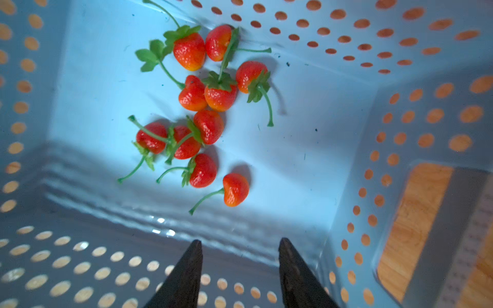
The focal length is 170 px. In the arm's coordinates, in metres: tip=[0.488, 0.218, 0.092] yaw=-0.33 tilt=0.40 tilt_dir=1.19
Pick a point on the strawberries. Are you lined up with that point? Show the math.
Strawberries: pixel (209, 127)
Going straight down, the gripper lands at: (241, 204)
Gap right in the image ~ -0.027 m
Gap up in the image ~ 0.066 m
Image right, in the arm's axes = (cos(yaw), sin(yaw)) = (cos(-0.33), sin(-0.33)) = (0.946, -0.324)
Image up, in the arm's axes = (-sin(yaw), cos(yaw)) = (0.324, 0.946)
Move = gap right * image right + gap up * image up = -0.027 * (0.946, -0.324) + 0.066 * (0.324, 0.946) = (-0.004, 0.071) m
Goal = tip + move = (0.488, 0.218) + (-0.004, 0.071) = (0.484, 0.289) m
Distance to move = sqrt((-0.004)**2 + 0.071**2) = 0.071 m
Lined up (within 0.02 m)? 0.071 >= 0.02, so no
